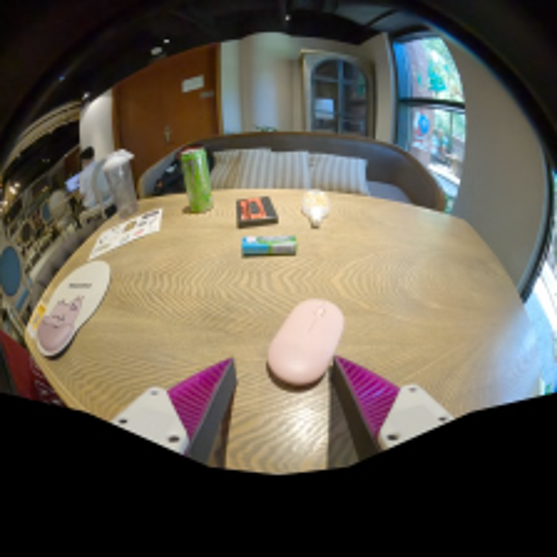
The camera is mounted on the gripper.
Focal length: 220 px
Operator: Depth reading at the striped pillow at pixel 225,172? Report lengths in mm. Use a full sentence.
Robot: The camera is separated from the striped pillow at pixel 225,172 by 1241 mm.
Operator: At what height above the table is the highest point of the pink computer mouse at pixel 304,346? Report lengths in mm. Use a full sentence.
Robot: The top of the pink computer mouse at pixel 304,346 is 26 mm above the table.
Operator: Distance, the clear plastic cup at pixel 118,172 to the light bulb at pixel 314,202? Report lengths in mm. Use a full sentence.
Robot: Taking depth into account, the clear plastic cup at pixel 118,172 and the light bulb at pixel 314,202 are 544 mm apart.
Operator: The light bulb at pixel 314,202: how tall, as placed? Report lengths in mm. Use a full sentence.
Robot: As it sits, the light bulb at pixel 314,202 is 25 mm tall.
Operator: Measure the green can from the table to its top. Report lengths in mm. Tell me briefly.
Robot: The green can stands 147 mm high.
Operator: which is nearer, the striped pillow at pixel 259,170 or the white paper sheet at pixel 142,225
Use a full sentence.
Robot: Between the white paper sheet at pixel 142,225 and the striped pillow at pixel 259,170, the nearer to the camera turns out to be the white paper sheet.
